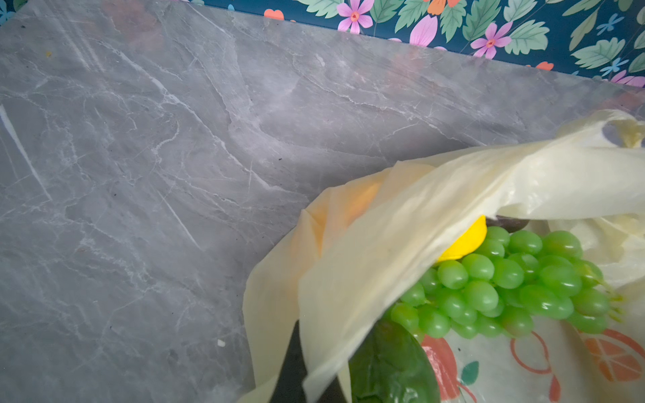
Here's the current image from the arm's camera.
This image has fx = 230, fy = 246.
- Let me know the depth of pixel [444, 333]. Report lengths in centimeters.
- around 15.5 cm
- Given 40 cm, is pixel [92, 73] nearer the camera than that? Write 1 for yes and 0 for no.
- 1
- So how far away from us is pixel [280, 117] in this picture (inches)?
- around 10.0 in
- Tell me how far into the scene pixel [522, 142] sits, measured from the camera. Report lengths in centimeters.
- around 30.0 cm
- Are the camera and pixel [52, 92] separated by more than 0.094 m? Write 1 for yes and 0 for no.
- 1
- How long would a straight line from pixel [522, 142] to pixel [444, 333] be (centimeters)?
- around 28.7 cm
